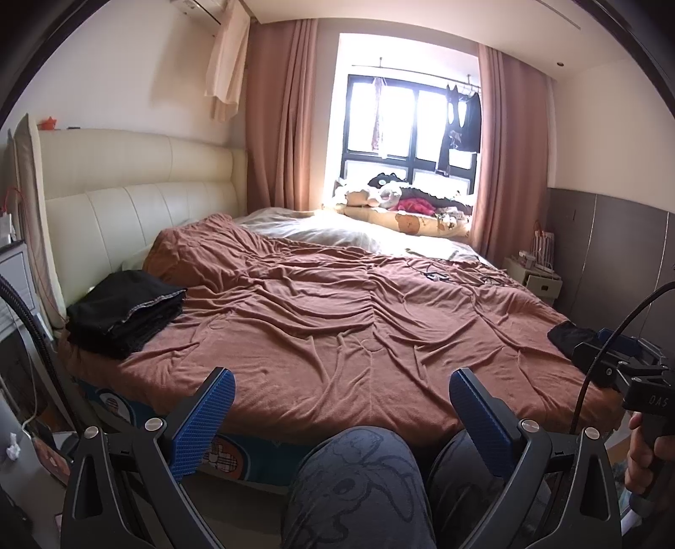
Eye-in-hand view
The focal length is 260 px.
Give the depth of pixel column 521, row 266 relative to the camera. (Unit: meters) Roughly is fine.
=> 1.6 m
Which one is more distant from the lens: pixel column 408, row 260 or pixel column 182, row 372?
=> pixel column 408, row 260
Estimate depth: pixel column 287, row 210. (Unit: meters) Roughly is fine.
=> 1.7 m
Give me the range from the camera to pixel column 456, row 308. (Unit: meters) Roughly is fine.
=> 0.8 m
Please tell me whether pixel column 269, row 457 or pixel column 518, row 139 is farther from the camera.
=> pixel column 518, row 139
